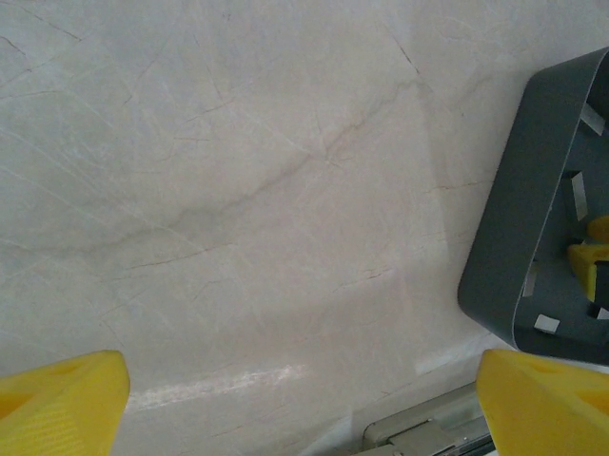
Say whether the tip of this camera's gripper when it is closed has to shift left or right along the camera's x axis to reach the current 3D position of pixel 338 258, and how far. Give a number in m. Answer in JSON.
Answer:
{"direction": "right", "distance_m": 0.019}

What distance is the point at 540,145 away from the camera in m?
0.217

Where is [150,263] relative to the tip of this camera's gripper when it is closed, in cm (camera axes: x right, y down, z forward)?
(-5.9, -2.2, 5.3)

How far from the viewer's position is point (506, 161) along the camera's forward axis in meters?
0.233

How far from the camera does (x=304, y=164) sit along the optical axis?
0.170 m

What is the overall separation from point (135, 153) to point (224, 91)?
42 mm

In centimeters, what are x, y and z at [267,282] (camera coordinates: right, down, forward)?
(-1.4, 2.5, 17.2)

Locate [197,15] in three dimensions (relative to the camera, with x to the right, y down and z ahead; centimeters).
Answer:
(-3.8, -7.9, 13.7)

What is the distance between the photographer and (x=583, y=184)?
0.275 m

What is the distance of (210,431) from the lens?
0.565 ft

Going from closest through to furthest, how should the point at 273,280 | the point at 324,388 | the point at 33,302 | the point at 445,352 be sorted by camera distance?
the point at 33,302 → the point at 273,280 → the point at 324,388 → the point at 445,352

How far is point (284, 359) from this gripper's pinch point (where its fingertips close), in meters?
0.097

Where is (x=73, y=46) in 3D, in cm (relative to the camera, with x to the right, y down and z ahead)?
(-7.4, -6.0, 12.1)

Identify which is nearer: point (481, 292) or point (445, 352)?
point (481, 292)

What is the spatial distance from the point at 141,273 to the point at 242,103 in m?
0.079

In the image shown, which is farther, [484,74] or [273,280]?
[484,74]

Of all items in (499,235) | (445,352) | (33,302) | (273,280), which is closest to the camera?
(33,302)

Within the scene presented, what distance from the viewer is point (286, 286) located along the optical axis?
17.8cm

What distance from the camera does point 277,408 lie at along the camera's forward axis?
0.618ft

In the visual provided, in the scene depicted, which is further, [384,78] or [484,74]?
[484,74]

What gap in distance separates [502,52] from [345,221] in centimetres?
14.5

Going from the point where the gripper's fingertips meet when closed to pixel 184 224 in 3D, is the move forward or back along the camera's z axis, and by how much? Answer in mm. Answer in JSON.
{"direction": "forward", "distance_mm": 57}

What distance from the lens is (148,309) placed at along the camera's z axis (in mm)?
149

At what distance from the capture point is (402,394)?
0.233 m

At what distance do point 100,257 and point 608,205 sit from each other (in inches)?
14.61

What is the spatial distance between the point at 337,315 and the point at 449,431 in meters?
0.114

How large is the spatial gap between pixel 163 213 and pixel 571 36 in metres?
0.287
